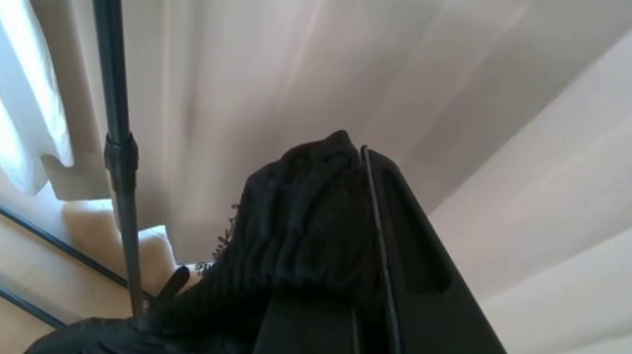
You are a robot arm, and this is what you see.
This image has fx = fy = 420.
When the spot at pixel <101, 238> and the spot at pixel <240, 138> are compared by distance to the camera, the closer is the spot at pixel <240, 138>.
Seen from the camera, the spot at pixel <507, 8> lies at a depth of 0.388 meters.
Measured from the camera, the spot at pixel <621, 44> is 0.367 meters away.
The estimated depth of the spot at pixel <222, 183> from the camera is 0.820 meters.
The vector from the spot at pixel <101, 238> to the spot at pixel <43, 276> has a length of 0.168 meters.
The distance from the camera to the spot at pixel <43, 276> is 1.092 meters.
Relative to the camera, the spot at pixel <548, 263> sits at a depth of 0.606 meters.
